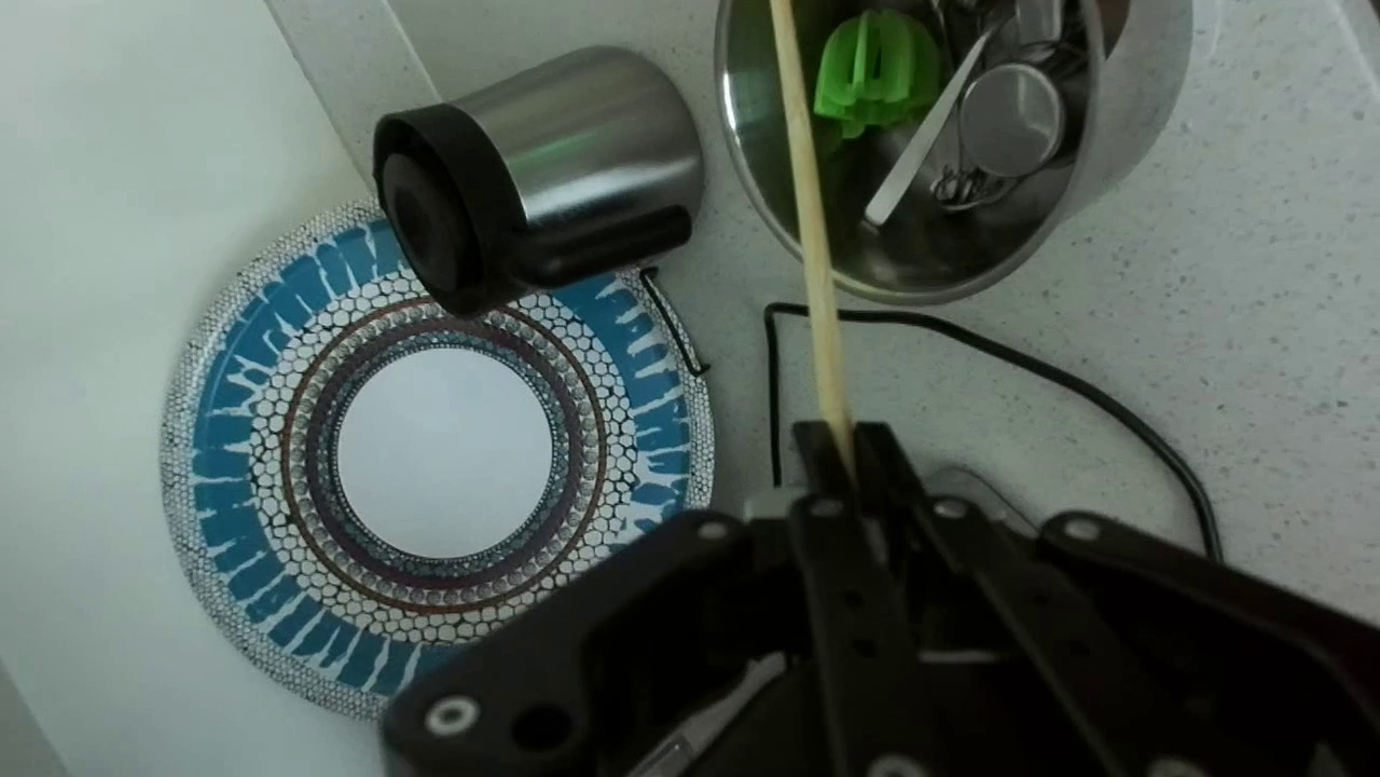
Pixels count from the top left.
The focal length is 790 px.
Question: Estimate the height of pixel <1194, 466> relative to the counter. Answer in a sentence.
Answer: Measured up from the counter, pixel <1194, 466> is at 0.0 cm.

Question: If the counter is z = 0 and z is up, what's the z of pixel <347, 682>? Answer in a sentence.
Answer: Pixel <347, 682> is 31.1 cm above the counter.

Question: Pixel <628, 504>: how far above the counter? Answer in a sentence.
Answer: Pixel <628, 504> is 9.0 cm above the counter.

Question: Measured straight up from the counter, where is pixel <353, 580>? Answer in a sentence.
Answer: Relative to the counter, the height of pixel <353, 580> is 27.5 cm.

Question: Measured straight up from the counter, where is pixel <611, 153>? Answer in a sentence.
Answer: Measured up from the counter, pixel <611, 153> is at 6.7 cm.

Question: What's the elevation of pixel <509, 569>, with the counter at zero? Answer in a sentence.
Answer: Relative to the counter, the height of pixel <509, 569> is 18.2 cm.

